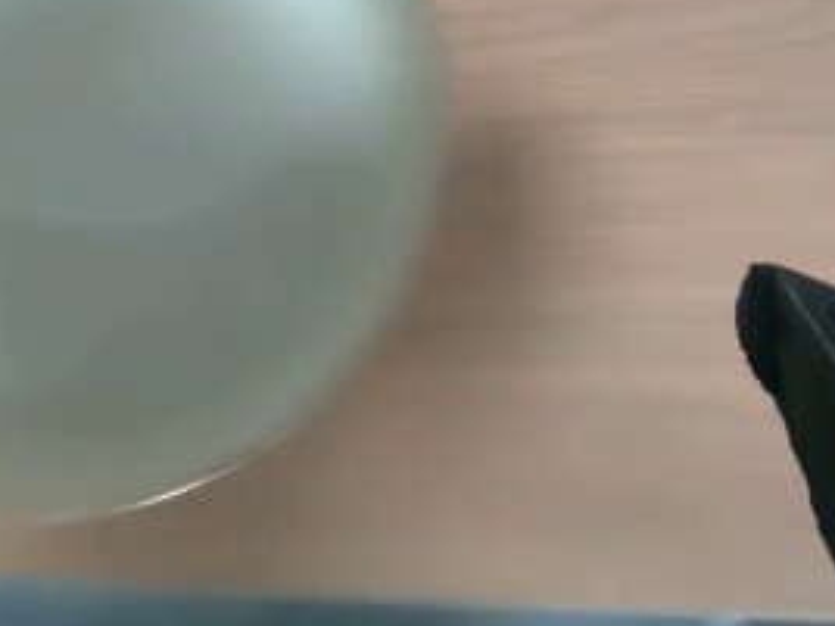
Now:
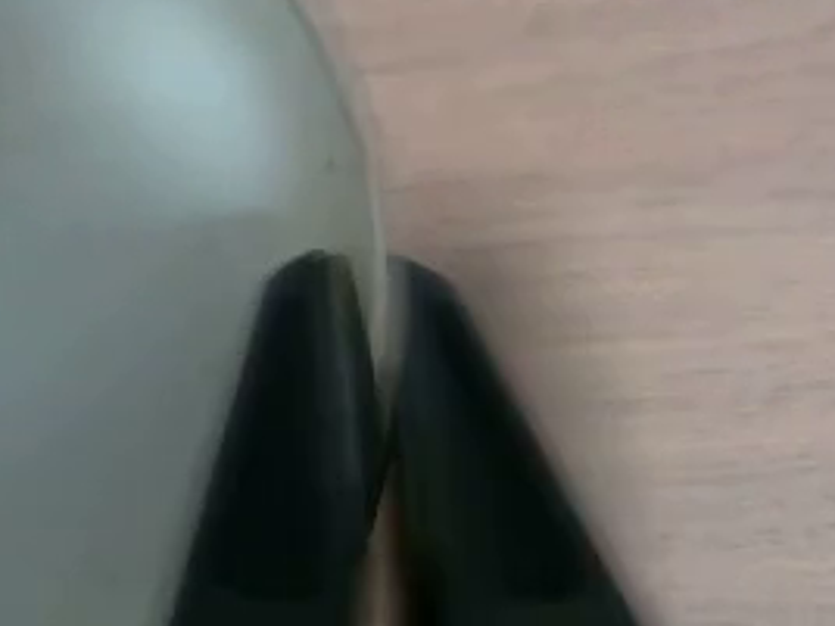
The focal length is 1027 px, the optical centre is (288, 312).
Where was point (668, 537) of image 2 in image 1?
[653, 350]
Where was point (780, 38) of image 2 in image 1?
[764, 23]
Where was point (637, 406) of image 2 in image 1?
[638, 266]
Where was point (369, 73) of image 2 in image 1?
[471, 45]
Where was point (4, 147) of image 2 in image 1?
[229, 90]
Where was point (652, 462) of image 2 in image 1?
[646, 303]
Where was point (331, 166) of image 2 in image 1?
[441, 105]
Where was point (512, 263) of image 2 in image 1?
[560, 171]
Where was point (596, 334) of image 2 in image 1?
[614, 219]
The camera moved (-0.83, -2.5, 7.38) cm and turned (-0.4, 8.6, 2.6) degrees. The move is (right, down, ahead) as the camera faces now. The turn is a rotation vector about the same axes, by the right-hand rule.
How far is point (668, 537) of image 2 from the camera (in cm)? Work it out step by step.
Match in image 1: (653, 350)
Lens distortion: small
Without the rotation = (653, 350) rotated by (0.4, -8.6, -2.6) degrees = (488, 329)
Shift in y = 329 - 537 = -208 px
Pixels from centre = 329 - 312 = 17 px
Depth = (focal length × move down - pixels from centre × move ahead) / shift = (1027 × (-2.5) - 17 × 7.38) / (-208) = (-2567.5 - 125.46) / (-208) = -2692.96 / (-208) = 12.9 cm
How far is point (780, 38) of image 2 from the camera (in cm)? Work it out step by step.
Match in image 1: (764, 23)
Lens distortion: small
Without the rotation = (764, 23) rotated by (0.4, -8.6, -2.6) degrees = (576, 14)
Shift in x = 576 - 780 = -204 px
Pixels from centre = 576 - 288 = 288 px
Depth = (focal length × move right - pixels from centre × move ahead) / shift = (1027 × (-0.83) - 288 × 7.38) / (-204) = (-852.41 - 2125.44) / (-204) = -2977.85 / (-204) = 14.6 cm
